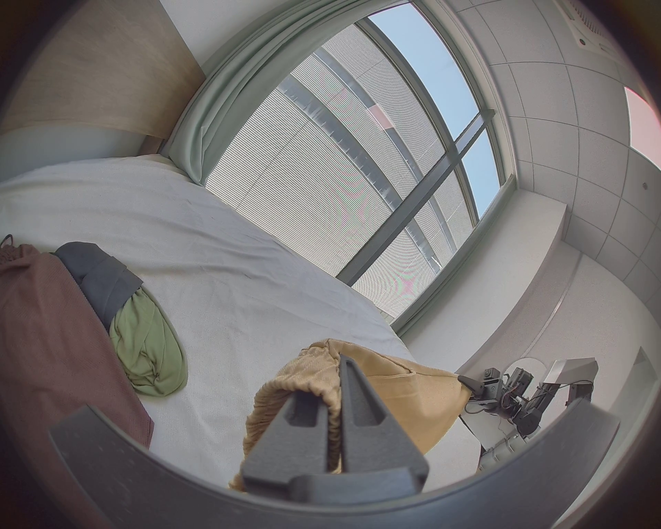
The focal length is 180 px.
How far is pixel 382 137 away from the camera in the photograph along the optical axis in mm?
1125

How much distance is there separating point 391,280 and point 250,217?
4.499ft

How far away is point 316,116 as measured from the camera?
905 mm

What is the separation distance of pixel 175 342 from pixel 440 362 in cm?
217.5

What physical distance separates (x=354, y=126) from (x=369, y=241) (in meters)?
0.92

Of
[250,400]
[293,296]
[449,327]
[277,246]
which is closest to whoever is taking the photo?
[250,400]

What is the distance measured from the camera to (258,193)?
1.02 metres

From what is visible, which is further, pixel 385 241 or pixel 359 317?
pixel 385 241

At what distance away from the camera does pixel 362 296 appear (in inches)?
62.58

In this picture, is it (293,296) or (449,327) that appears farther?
(449,327)

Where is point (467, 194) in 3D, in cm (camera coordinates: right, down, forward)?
(151.0, -77.5, 157.9)

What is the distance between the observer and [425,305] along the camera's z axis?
74.23 inches

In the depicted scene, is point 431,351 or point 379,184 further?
point 431,351

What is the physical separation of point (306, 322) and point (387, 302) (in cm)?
150.2

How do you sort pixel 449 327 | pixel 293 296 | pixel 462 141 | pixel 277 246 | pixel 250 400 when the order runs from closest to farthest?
pixel 250 400 < pixel 293 296 < pixel 277 246 < pixel 462 141 < pixel 449 327

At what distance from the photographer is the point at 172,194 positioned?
0.49 metres

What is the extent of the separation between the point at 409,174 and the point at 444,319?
1.57 meters

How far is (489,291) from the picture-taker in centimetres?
153.2

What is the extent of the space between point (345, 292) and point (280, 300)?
2.459ft

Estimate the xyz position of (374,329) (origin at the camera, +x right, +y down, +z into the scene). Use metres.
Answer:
(0.264, 0.388, 1.016)

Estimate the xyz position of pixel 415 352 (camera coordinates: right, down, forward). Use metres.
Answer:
(0.970, 0.999, 1.792)

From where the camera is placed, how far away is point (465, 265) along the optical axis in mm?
1809

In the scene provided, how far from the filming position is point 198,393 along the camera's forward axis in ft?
0.58
